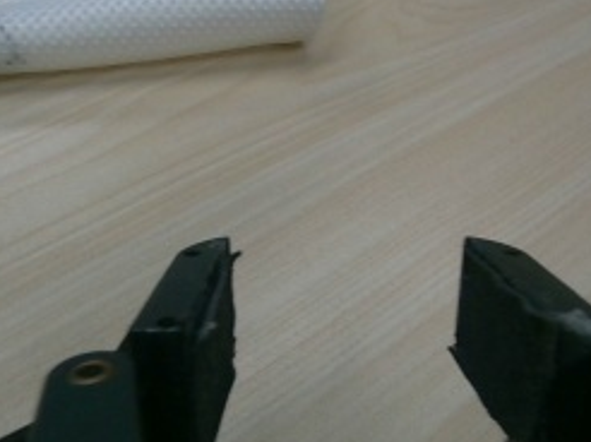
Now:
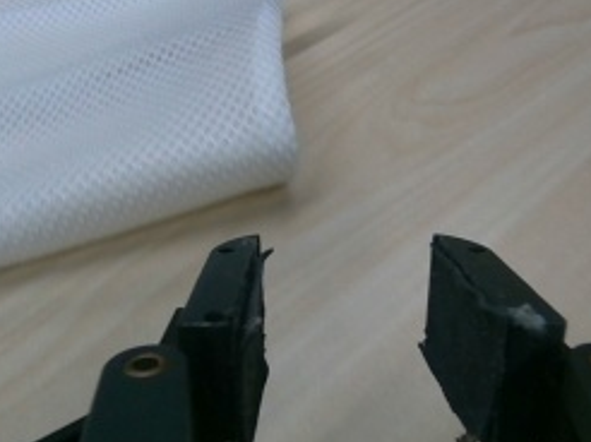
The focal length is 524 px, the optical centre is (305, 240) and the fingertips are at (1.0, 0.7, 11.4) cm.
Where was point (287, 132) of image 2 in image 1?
out of view
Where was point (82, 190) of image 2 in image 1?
[134, 7]
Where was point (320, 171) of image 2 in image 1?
[335, 42]
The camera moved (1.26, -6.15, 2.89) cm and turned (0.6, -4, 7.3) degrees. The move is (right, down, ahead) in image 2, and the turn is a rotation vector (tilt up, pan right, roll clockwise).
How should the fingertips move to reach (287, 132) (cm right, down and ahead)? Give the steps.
In image 1: out of view, so can't triangulate
Depth ≈ 18.9 cm
Right of the camera = (x − centre x) × depth / focal length = (287 − 305) × 18.9 / 524 = -0.6 cm
Down from the camera = (y − centre y) × depth / focal length = (132 − 240) × 18.9 / 524 = -3.9 cm
Offset = (right, down, depth) − fingertips = (-0.6, -3.9, 18.9) − (1.0, 0.7, 11.4) = (-1.6, -4.6, 7.5) cm
If I closed now, would that point be between the fingertips? no
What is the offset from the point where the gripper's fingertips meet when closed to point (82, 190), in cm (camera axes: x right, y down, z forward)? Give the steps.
In image 1: (134, 7)
Lens distortion: small
Without the rotation = (134, 7) rotated by (-0.6, 4, -7.3) degrees = (147, 39)
Shift in y = 39 − 190 = -151 px
Pixels from centre = 39 − 240 = -201 px
Depth = (focal length × move down − pixels from centre × move ahead) / shift = (524 × (-6.15) − (-201) × 2.89) / (-151) = (-3222.6 − (-580.89)) / (-151) = -2641.71 / (-151) = 17.5 cm
Right of the camera = (x − centre x) × depth / focal length = (82 − 305) × 17.5 / 524 = -7.4 cm
Down from the camera = (y − centre y) × depth / focal length = (190 − 240) × 17.5 / 524 = -1.7 cm
Offset = (right, down, depth) − fingertips = (-7.4, -1.7, 17.5) − (1.0, 0.7, 11.4) = (-8.4, -2.4, 6.1) cm
If I closed now, would that point be between the fingertips? no
